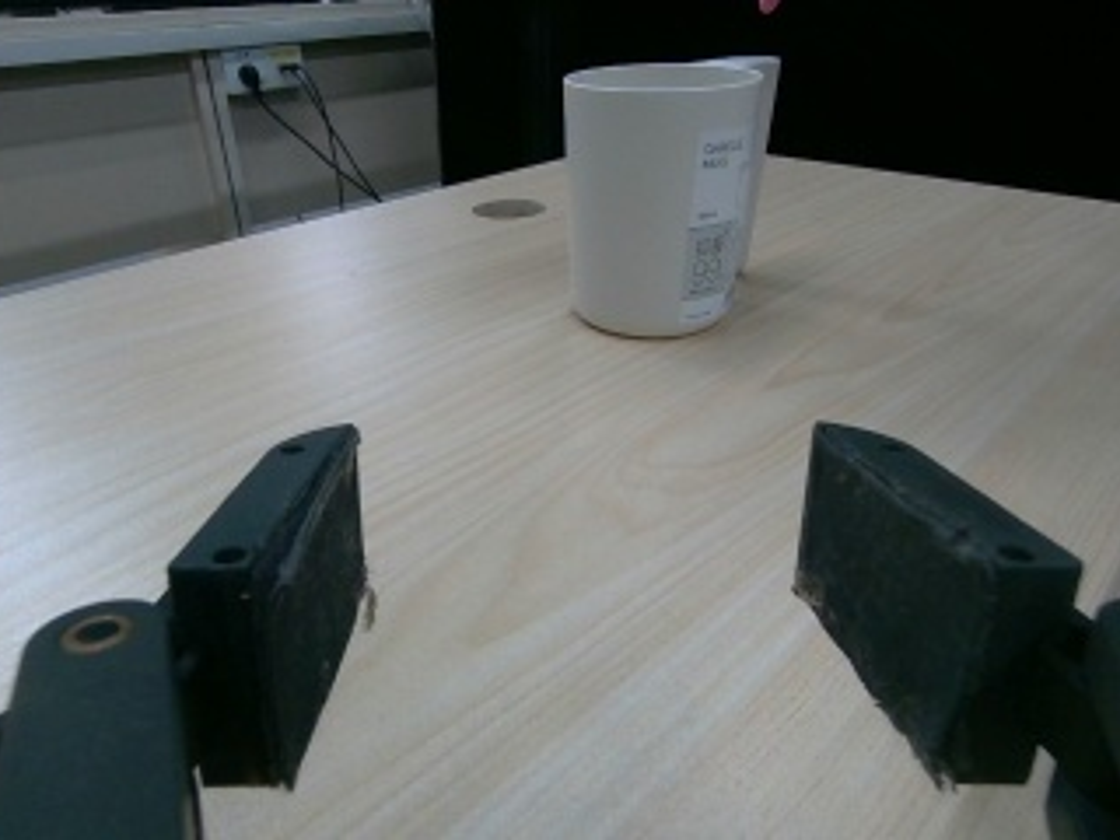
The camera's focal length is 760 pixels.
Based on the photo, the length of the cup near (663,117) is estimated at 0.114 metres.
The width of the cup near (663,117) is 0.065 metres.
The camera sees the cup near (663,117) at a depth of 0.263 metres.
